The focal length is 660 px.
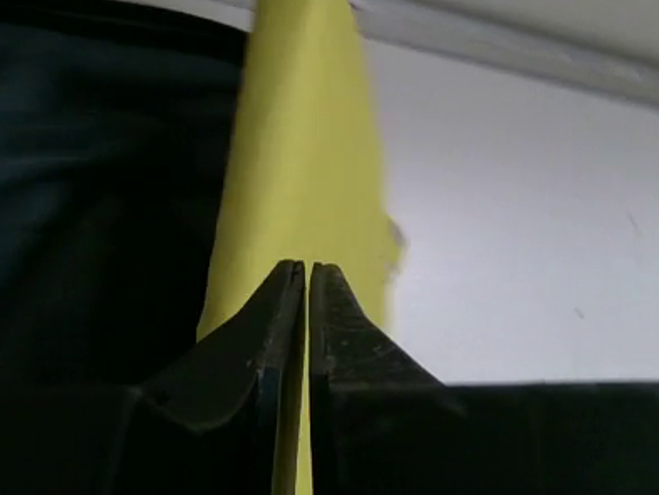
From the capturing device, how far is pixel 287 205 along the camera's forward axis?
7.79 inches

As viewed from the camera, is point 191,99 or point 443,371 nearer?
point 191,99

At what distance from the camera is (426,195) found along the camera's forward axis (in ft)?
1.62

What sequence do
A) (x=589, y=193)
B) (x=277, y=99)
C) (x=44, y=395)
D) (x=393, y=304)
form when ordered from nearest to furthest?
1. (x=44, y=395)
2. (x=277, y=99)
3. (x=393, y=304)
4. (x=589, y=193)

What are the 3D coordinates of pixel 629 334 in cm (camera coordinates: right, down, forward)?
(25.7, 7.4, 56.3)

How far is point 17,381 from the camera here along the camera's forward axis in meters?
0.31

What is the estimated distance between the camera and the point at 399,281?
47.4 cm

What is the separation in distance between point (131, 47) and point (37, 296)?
130 millimetres

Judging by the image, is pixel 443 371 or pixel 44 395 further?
pixel 443 371

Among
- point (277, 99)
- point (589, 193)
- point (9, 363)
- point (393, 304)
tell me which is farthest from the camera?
point (589, 193)

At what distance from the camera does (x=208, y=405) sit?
0.239ft

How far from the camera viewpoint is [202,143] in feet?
1.17

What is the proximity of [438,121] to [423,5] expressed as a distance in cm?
10.4

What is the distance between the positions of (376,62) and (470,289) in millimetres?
187

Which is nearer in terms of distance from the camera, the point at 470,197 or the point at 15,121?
the point at 15,121

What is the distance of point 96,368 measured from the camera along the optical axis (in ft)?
1.10

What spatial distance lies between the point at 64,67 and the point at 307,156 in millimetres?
162

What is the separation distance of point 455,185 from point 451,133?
43mm

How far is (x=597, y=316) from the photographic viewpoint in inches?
21.70

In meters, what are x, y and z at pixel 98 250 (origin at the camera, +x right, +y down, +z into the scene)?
(-0.121, 0.001, 0.346)

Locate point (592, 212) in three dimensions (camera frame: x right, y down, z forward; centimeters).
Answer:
(22.9, -3.1, 56.7)

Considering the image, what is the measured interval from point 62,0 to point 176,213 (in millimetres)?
130

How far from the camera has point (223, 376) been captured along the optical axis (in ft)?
0.27
